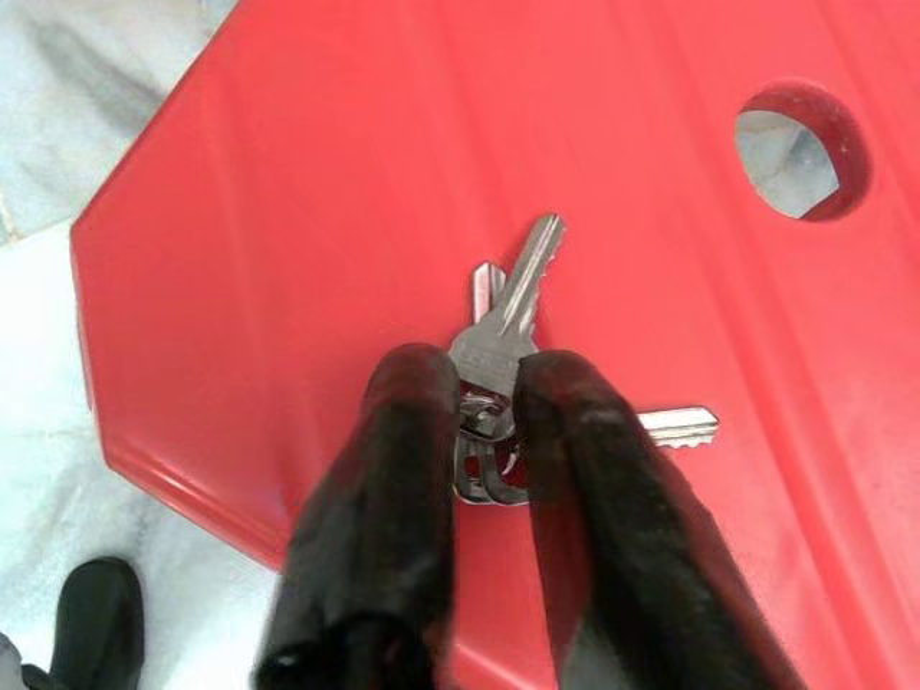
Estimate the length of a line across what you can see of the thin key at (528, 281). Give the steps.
Real span ≈ 3.9 cm
Endpoints: (474, 384), (561, 219)
Apparent span = √((561 − 474)² + (384 − 219)²) = 187 px
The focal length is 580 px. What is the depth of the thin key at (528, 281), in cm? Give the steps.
Depth = focal length × real span / apparent span = 580 × 3.9 / 187 = 12.1 cm
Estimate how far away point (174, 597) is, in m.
0.505
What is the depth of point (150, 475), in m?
0.110
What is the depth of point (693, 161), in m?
0.129
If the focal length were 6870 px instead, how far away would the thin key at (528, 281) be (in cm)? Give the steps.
Depth = focal length × real span / apparent span = 6870 × 3.9 / 187 = 143.3 cm
